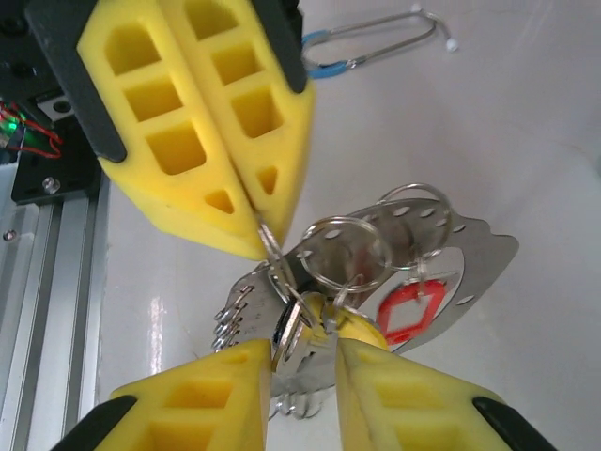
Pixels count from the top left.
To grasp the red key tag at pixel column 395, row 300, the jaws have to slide right.
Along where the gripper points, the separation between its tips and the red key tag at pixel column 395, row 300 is 3.1 centimeters.
